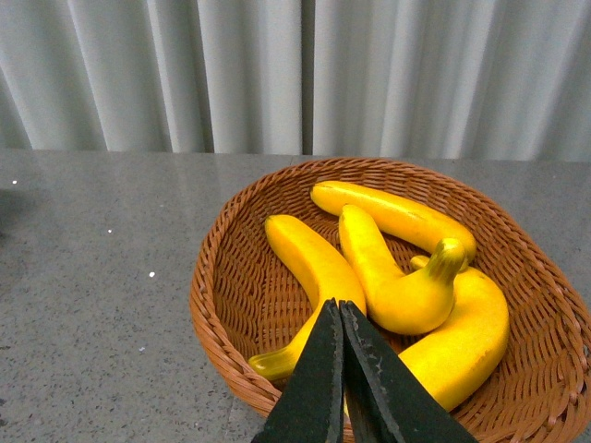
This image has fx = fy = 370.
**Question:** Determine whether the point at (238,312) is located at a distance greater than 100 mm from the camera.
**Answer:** yes

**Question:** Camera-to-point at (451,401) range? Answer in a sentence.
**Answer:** The camera is separated from the point at (451,401) by 201 mm.

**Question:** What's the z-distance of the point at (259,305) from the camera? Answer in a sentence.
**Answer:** The point at (259,305) appears at a camera distance of 302 mm.

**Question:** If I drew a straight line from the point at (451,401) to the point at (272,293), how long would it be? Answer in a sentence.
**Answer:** Measured point to point, the point at (451,401) and the point at (272,293) are 162 mm apart.

